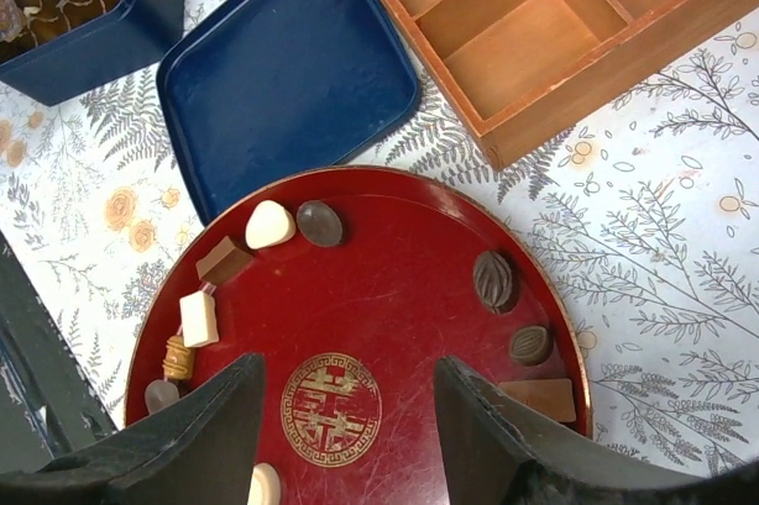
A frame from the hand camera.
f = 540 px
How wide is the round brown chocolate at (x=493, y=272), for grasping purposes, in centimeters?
That'd be about 2.1 cm.
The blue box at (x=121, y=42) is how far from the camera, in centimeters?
About 43.9 cm from the camera.
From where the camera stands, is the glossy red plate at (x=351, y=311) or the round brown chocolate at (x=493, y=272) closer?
The round brown chocolate, I think.
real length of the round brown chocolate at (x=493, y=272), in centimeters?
Approximately 3.2 cm.
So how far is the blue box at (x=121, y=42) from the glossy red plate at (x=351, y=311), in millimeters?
That's roughly 309 mm.
